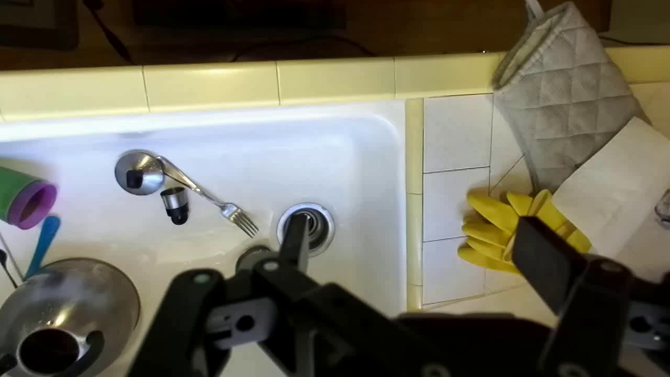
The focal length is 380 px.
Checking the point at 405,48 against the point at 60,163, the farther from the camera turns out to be the point at 405,48.
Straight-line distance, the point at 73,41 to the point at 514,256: 1571 mm.
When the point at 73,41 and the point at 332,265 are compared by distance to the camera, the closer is the point at 332,265.
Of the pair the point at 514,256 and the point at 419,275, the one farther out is the point at 419,275.
